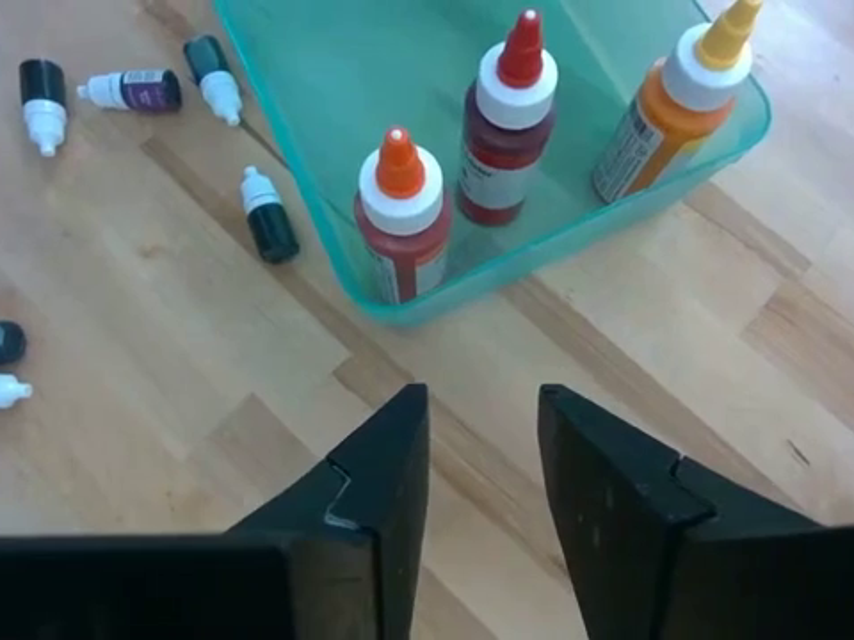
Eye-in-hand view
Can you see if the translucent teal bin seen at (x=362, y=64) is left of the fingertips?
(1) Yes
(2) No

1

Should the TCP slide left or right to align with the red-capped bottle seen at (x=507, y=118)?
(1) right
(2) left

1

what's the forward distance to the translucent teal bin seen at (x=362, y=64) from the fingertips along the gripper's pointing direction
(1) 4.4in
(2) 9.4in
(3) 2.0in

2

Where does the red-capped bottle seen at (x=507, y=118) lie vertically with respect to the gripper's line of approach, according to the wrist camera?
(1) 2.0in up
(2) 2.0in down

1

